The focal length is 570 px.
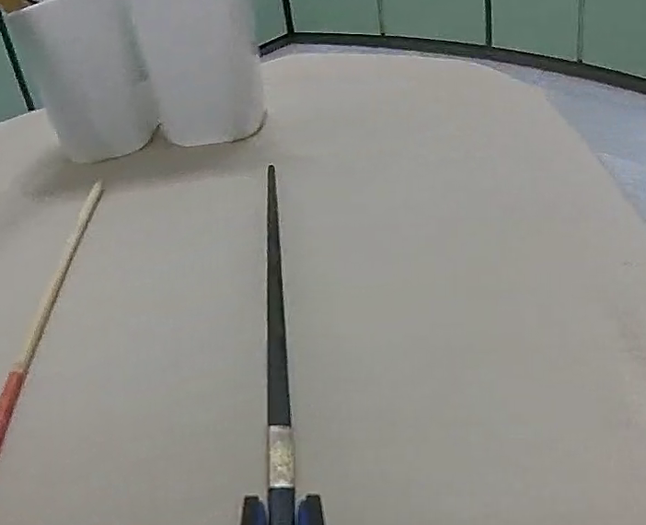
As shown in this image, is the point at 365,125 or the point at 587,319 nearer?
the point at 587,319

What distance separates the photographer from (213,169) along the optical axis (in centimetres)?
32.6

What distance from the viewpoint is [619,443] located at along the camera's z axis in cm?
15.4

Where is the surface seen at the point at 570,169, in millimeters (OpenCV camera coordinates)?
(139, -58, 296)

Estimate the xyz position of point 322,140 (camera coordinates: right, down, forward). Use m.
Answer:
(0.000, -0.075, 0.341)

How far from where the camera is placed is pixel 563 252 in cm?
23.3

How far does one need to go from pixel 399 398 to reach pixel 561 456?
5.6cm

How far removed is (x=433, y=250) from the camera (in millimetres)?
242

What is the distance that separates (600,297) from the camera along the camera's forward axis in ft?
0.684

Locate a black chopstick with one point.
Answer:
(275, 328)

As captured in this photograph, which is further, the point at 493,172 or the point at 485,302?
the point at 493,172

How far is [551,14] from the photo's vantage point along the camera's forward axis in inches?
73.57

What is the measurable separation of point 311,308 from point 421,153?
5.57 inches

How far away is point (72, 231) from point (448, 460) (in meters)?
0.229

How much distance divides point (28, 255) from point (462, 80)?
0.328 meters

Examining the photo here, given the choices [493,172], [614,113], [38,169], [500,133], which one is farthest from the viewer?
[614,113]

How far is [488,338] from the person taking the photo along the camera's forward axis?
196mm

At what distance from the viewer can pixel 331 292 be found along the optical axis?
224 millimetres
